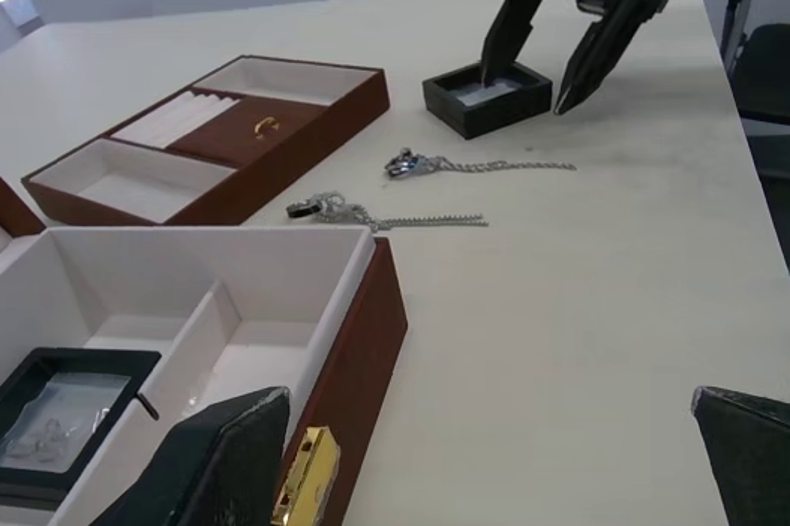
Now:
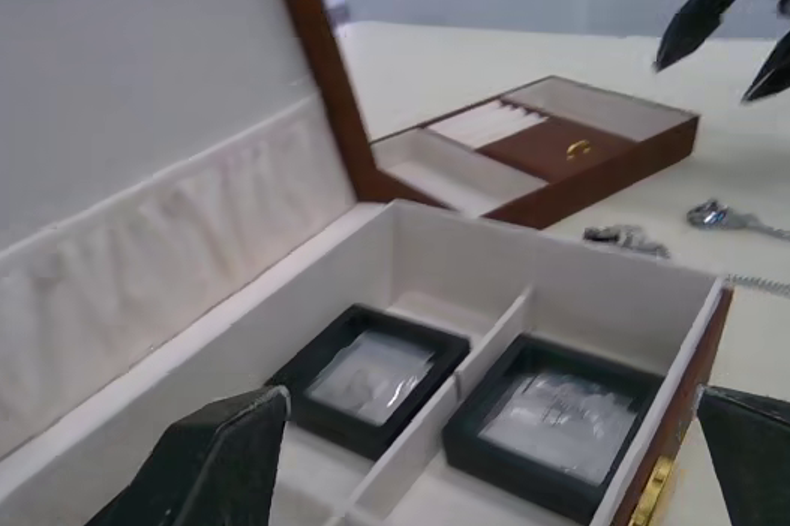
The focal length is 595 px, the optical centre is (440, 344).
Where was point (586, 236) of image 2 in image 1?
[289, 212]
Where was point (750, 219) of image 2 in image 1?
[440, 160]
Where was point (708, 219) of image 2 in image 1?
[403, 169]
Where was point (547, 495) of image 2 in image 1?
hidden
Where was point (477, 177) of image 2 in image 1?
[177, 177]
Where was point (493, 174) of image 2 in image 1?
[189, 171]
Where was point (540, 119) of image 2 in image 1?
[232, 102]
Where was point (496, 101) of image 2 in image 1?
[187, 91]
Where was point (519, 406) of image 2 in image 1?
hidden
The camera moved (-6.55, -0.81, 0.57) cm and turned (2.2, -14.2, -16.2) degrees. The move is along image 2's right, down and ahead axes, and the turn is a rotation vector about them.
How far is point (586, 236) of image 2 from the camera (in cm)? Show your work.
Same point in image 1: (289, 212)
Lens distortion: small
Corrected for the turn = (289, 212) rotated by (-2.2, 14.2, 16.2) degrees = (476, 223)
Parallax in x = 476 - 586 = -110 px
Pixels from centre = 476 - 440 = 36 px
Depth = (focal length · move right - pixels from centre · move ahead) / parallax = (595 · (-6.55) - 36 · 0.57) / (-110) = (-3897.25 - 20.52) / (-110) = -3917.77 / (-110) = 35.6 cm
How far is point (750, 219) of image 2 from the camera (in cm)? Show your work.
Same point in image 1: (440, 160)
Lens distortion: small
Corrected for the turn = (440, 160) rotated by (-2.2, 14.2, 16.2) degrees = (638, 206)
Parallax in x = 638 - 750 = -112 px
Pixels from centre = 638 - 440 = 198 px
Depth = (focal length · move right - pixels from centre · move ahead) / parallax = (595 · (-6.55) - 198 · 0.57) / (-112) = (-3897.25 - 112.86) / (-112) = -4010.11 / (-112) = 35.8 cm
